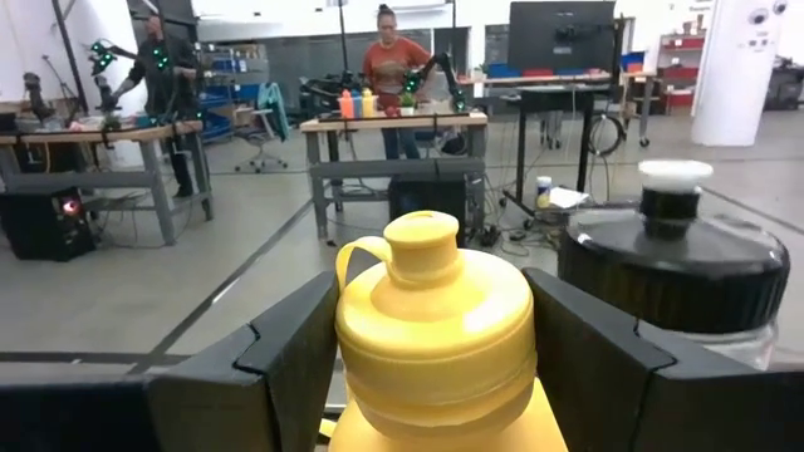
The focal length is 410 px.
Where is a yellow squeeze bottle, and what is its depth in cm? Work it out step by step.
Location: (432, 313)
Edge pixels: (337, 331), (534, 331)
Apparent span = 534 - 337 = 197 px
True span ≈ 4.2 cm
Depth = focal length × true span / apparent span = 410 × 4.2 / 197 = 8.7 cm
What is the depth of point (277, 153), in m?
5.030
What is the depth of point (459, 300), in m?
0.085
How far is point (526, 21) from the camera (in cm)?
256.6
